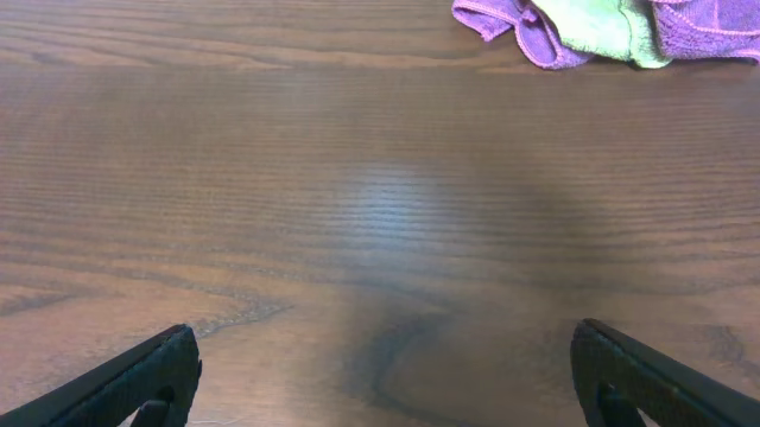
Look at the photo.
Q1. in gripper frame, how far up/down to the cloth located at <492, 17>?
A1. 8.5 cm up

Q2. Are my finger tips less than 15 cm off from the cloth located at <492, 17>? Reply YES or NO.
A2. NO

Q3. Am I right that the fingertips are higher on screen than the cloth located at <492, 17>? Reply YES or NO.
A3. NO

